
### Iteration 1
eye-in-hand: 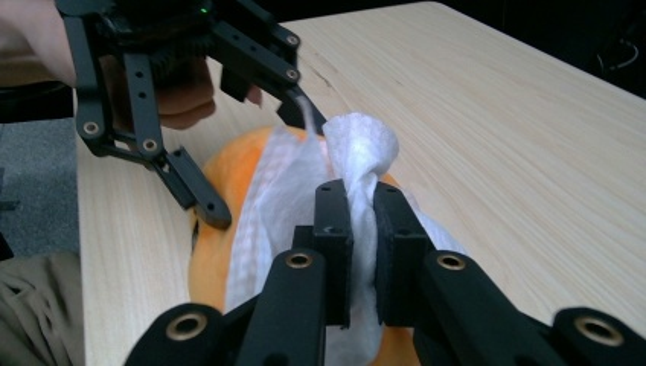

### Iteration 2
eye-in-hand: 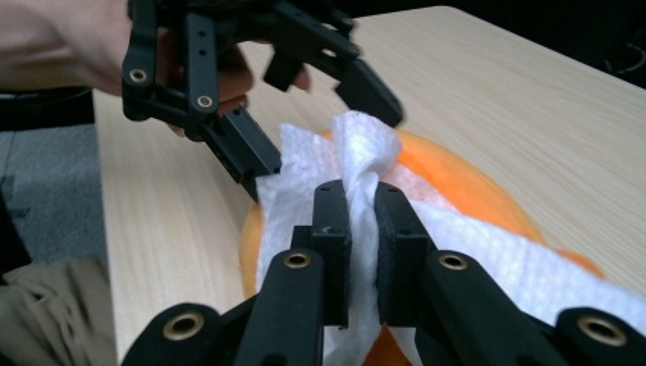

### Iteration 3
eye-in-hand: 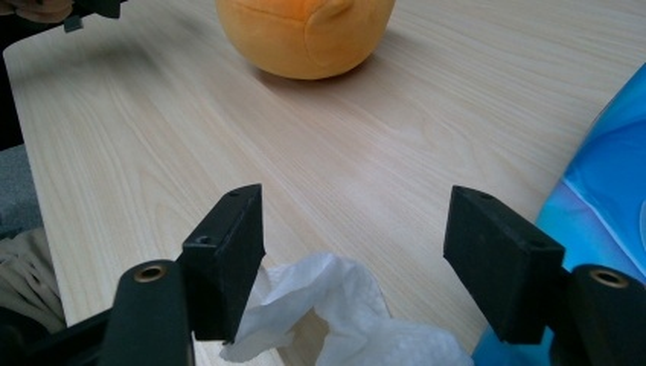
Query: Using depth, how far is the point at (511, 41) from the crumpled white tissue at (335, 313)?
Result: 28.3 cm
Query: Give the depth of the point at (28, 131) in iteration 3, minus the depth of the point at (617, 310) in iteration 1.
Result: 8.2 cm
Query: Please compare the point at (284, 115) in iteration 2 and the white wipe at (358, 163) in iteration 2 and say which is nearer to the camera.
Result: the white wipe at (358, 163) in iteration 2
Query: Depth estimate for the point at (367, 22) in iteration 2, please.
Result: 54.3 cm
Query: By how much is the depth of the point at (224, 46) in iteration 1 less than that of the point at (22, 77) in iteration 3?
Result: 19.3 cm
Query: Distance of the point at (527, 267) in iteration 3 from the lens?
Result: 6.6 cm
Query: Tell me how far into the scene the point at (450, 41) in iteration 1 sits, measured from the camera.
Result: 49.4 cm
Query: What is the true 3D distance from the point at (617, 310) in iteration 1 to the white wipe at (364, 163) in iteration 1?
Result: 22.0 cm
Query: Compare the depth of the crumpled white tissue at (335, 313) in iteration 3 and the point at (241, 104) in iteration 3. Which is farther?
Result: the point at (241, 104) in iteration 3
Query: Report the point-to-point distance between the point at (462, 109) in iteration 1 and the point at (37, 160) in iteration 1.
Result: 145.0 cm
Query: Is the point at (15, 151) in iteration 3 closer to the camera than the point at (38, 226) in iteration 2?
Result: no
